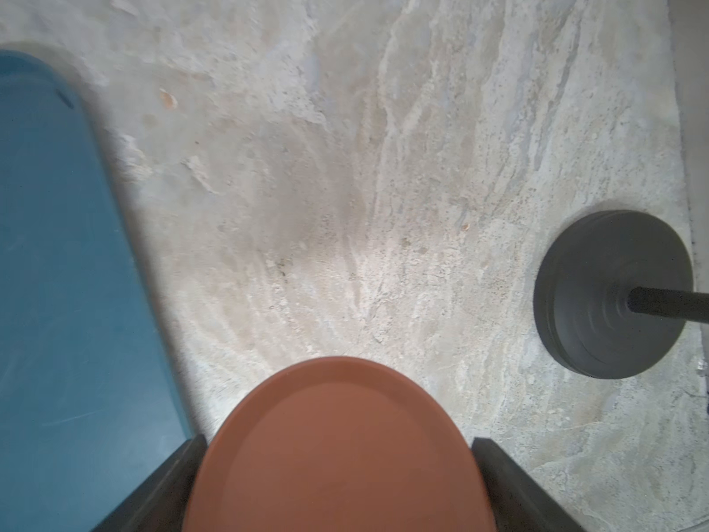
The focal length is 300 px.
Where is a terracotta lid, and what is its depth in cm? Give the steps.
Pixel: (396, 477)
Edge pixels: (210, 444), (465, 444)
Size in pixels = 465 - 210 = 255 px
Real size: about 6.7 cm
Depth = focal length * real size / size in pixels = 300 * 6.7 / 255 = 7.9 cm
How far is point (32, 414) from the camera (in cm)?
18.0
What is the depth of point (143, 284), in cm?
18.0
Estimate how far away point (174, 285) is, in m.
0.188
